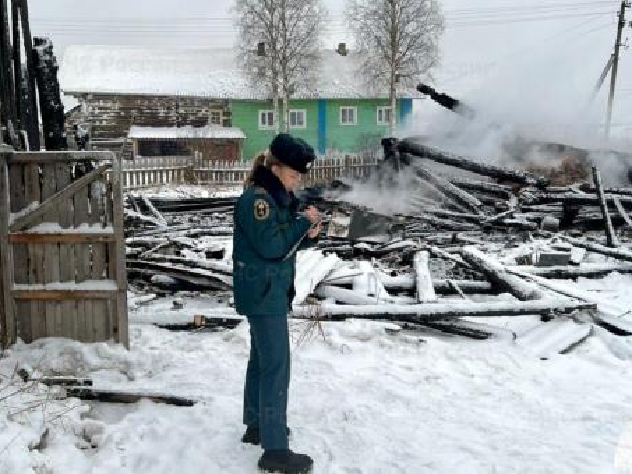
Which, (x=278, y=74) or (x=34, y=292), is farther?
(x=278, y=74)

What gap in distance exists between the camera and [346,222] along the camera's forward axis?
40.1 ft

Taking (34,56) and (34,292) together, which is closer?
(34,292)

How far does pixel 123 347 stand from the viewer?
5329mm

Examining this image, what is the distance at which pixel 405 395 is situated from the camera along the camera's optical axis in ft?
15.3

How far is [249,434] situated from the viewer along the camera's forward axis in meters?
3.75

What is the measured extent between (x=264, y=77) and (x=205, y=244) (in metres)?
25.4

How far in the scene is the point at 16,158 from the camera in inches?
200

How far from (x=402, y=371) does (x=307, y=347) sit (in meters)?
0.95

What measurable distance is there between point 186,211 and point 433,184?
6.08 m

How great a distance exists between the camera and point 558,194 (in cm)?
1330

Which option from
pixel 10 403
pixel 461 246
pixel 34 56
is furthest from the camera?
pixel 461 246

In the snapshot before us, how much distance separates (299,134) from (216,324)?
32.1 metres

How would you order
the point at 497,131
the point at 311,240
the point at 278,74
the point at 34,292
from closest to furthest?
the point at 311,240 < the point at 34,292 < the point at 497,131 < the point at 278,74

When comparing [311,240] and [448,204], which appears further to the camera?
[448,204]

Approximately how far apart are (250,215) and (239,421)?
5.29 ft

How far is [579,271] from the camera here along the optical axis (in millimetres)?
8295

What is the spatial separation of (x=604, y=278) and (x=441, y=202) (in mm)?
5867

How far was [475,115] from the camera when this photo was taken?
1821 centimetres

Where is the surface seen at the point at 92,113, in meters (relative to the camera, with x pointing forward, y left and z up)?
(32.78, 12.52, 6.92)

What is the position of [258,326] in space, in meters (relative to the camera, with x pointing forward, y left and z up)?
(3.40, 0.33, -0.52)

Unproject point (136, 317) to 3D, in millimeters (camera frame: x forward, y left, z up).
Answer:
(6108, 1878, -837)

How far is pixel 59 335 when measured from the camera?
5359 millimetres
